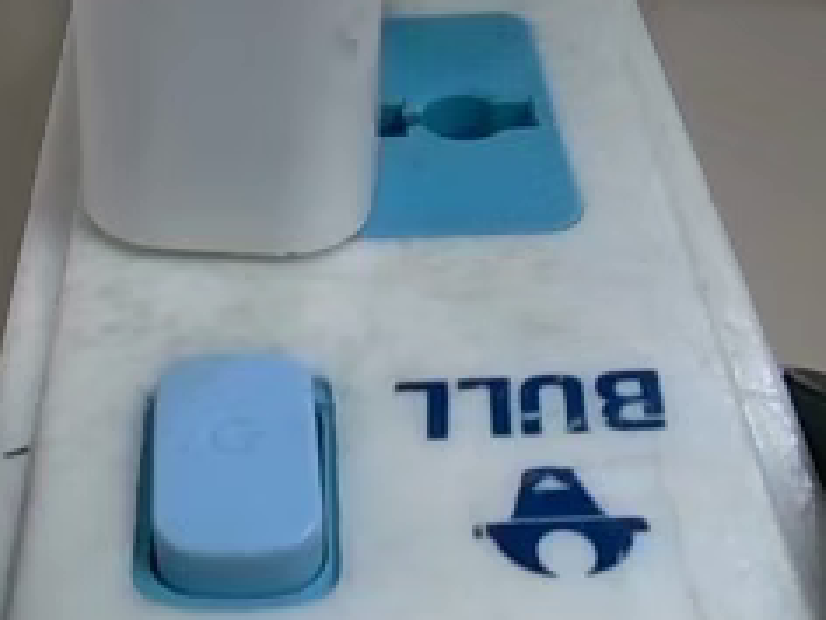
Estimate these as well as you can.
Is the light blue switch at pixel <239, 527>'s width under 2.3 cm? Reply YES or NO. YES
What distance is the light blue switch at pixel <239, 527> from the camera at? 0.085 m
